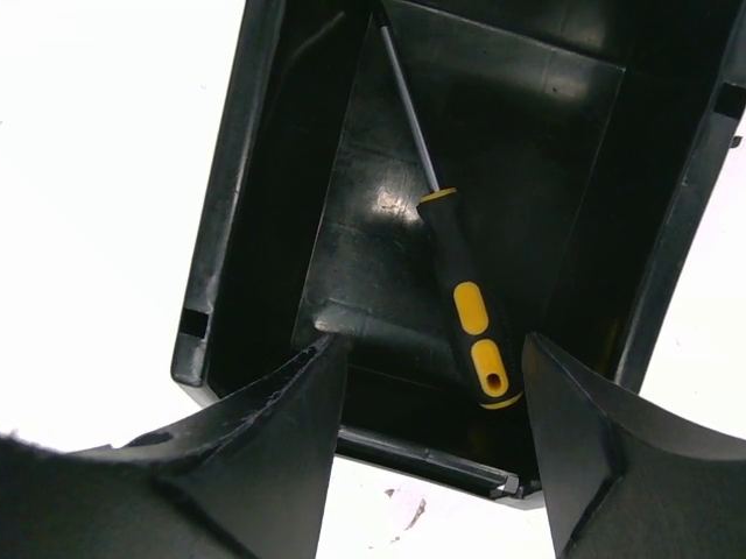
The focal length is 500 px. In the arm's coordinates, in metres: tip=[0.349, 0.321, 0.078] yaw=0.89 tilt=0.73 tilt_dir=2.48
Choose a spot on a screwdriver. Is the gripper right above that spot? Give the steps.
Screwdriver: at (478, 325)
Spot straight below the gripper: (439, 309)
Gap right in the image ~ 0.015 m
Gap up in the image ~ -0.001 m
Image right, in the arm's axes = (cos(yaw), sin(yaw)) = (cos(0.89), sin(0.89)) = (0.629, 0.777)
Image up, in the arm's axes = (-sin(yaw), cos(yaw)) = (-0.777, 0.629)
Move = gap right * image right + gap up * image up = 0.015 * (0.629, 0.777) + (-0.001) * (-0.777, 0.629) = (0.010, 0.011) m
New position = tip + move = (0.349, 0.321) + (0.010, 0.011) = (0.359, 0.332) m
Length of the move = sqrt(0.010**2 + 0.011**2) = 0.015 m
Lined up (within 0.02 m)? 0.015 < 0.02, so yes
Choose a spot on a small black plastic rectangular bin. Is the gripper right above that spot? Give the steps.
Small black plastic rectangular bin: at (582, 93)
Spot straight below the gripper: (439, 309)
Gap right in the image ~ 0.053 m
Gap up in the image ~ 0.082 m
Image right, in the arm's axes = (cos(yaw), sin(yaw)) = (cos(0.89), sin(0.89)) = (0.629, 0.777)
Image up, in the arm's axes = (-sin(yaw), cos(yaw)) = (-0.777, 0.629)
Move = gap right * image right + gap up * image up = 0.053 * (0.629, 0.777) + 0.082 * (-0.777, 0.629) = (-0.030, 0.093) m
New position = tip + move = (0.349, 0.321) + (-0.030, 0.093) = (0.319, 0.414) m
Length of the move = sqrt((-0.030)**2 + 0.093**2) = 0.098 m
Lined up (within 0.02 m)? 0.098 >= 0.02, so no
